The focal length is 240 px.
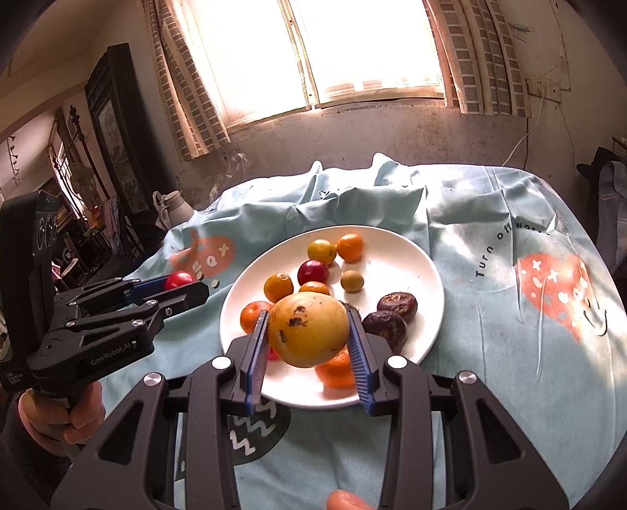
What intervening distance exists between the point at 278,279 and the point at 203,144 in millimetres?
1047

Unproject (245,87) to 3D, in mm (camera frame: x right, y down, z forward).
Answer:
(-318, -822, 934)

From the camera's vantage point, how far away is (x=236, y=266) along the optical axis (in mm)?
394

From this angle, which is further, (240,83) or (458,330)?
(240,83)

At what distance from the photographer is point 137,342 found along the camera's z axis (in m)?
0.091

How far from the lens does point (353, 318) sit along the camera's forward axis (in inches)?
4.29

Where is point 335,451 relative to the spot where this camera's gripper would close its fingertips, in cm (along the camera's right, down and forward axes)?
(2.0, 12.9, 2.4)

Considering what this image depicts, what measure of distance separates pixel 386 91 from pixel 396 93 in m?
0.040

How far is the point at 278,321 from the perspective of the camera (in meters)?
0.104

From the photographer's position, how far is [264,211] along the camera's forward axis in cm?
40.8

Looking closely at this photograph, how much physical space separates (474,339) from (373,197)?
25.2cm

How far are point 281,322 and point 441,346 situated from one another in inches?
6.96

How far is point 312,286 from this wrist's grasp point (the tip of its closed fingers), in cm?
13.2

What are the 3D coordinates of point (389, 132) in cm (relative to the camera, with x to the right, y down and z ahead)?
(32.2, -50.5, 85.7)

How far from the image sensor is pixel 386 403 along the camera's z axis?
0.063m

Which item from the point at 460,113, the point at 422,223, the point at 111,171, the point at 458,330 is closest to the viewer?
the point at 458,330

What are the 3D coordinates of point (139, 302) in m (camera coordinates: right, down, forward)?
(-0.135, 0.036, 0.152)

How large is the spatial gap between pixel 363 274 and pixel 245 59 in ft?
3.803

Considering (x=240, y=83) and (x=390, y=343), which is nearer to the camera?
(x=390, y=343)

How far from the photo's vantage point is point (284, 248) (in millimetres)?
356

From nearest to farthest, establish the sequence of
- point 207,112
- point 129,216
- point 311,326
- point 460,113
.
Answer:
point 311,326 → point 460,113 → point 207,112 → point 129,216

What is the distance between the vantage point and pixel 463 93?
0.492 metres

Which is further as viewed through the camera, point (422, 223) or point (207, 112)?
point (207, 112)

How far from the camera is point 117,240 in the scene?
57.08 inches

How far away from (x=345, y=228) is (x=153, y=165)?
1.495 meters

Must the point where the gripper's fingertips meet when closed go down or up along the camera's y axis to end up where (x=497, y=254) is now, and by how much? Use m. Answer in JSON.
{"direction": "up", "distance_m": 0.038}

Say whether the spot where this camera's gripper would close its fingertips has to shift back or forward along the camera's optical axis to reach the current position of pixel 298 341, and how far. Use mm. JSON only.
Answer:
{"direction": "back", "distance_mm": 31}
